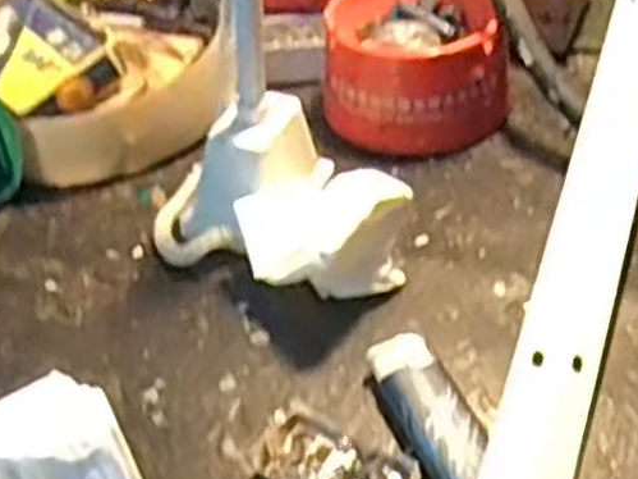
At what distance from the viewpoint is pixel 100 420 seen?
11.03 inches

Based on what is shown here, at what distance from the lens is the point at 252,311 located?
38.2cm

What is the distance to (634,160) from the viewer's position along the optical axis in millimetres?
403

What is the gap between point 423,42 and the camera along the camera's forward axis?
444mm

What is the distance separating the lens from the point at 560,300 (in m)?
0.34

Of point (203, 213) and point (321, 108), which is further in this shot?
point (321, 108)

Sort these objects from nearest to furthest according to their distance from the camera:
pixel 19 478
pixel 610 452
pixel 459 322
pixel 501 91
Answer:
pixel 19 478 → pixel 610 452 → pixel 459 322 → pixel 501 91

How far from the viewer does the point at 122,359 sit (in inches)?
14.42

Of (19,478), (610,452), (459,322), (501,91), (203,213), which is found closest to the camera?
(19,478)

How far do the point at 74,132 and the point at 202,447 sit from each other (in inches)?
6.36

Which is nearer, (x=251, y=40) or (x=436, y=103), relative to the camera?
(x=251, y=40)

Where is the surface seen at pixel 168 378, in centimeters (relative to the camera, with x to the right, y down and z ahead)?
(-5.1, 4.8, 35.7)

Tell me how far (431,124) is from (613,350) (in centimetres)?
13.9

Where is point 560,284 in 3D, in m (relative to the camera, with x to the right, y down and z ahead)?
(0.085, 0.016, 0.349)

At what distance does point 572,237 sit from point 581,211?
0.01m

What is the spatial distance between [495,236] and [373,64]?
0.310ft

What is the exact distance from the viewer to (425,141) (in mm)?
443

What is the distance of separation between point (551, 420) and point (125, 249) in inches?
7.33

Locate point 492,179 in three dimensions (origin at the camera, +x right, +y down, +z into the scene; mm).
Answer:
(75, -26, 431)

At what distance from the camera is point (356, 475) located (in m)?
0.31

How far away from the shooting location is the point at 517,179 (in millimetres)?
432

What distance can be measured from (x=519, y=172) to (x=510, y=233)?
0.140 ft

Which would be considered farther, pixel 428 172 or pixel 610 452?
pixel 428 172
